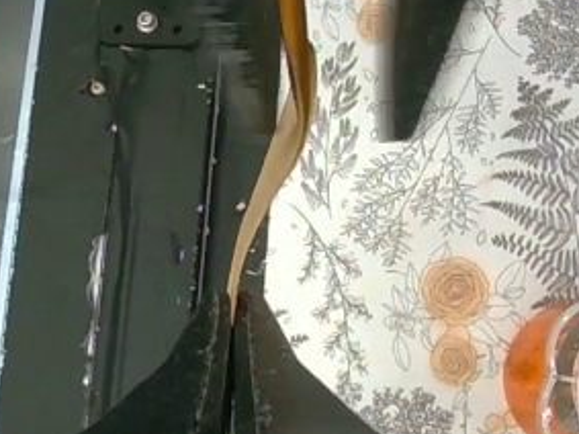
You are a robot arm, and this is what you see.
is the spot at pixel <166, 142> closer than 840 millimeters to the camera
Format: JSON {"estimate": true}
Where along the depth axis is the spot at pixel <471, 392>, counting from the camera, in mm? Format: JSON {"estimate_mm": 473}
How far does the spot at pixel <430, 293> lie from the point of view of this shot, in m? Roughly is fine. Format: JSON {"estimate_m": 0.48}
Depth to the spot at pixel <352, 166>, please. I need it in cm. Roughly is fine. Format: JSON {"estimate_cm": 50}
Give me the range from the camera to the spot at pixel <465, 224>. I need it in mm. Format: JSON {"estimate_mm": 489}
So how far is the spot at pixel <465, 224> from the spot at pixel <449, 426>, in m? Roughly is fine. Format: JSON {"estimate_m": 0.12}
